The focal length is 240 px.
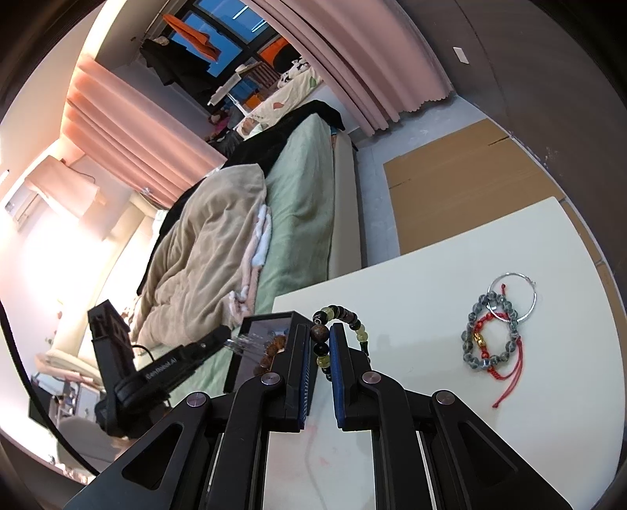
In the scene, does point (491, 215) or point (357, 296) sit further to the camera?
point (491, 215)

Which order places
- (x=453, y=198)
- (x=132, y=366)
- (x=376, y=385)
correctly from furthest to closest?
(x=453, y=198), (x=132, y=366), (x=376, y=385)

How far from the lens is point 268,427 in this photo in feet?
0.210

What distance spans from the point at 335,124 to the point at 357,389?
4.523 ft

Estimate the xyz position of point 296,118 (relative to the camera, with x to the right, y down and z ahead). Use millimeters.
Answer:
(-105, -763, 1042)

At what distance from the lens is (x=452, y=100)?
1091mm

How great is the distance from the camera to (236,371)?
29.7cm

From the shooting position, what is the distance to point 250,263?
513 millimetres

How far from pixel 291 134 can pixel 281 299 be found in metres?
0.944

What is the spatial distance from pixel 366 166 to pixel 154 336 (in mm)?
1363

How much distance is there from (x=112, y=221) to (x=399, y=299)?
255.4 cm

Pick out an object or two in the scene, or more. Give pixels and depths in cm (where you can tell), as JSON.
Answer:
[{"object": "thin silver ring-shaped bangle", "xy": [511, 295]}, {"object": "grey beaded bracelet", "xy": [489, 334]}, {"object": "white tabletop", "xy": [439, 366], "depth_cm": 18.9}]

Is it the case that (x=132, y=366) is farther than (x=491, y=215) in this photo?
No

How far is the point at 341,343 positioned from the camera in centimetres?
9.7

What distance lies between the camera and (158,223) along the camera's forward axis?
1175 mm

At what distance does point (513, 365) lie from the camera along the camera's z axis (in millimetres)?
140

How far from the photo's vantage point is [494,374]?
14.8 cm

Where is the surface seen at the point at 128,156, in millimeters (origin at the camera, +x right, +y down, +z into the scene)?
(-1713, -1033, 1512)
